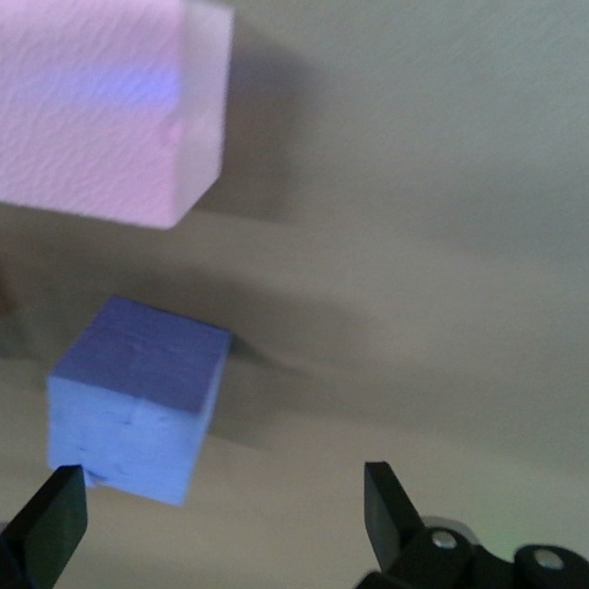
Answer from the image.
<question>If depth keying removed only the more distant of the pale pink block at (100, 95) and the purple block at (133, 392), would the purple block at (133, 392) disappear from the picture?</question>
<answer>yes</answer>
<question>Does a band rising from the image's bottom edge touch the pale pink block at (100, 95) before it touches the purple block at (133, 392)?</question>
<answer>no</answer>
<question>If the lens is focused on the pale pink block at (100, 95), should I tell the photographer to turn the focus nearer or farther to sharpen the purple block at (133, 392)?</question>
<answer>farther</answer>
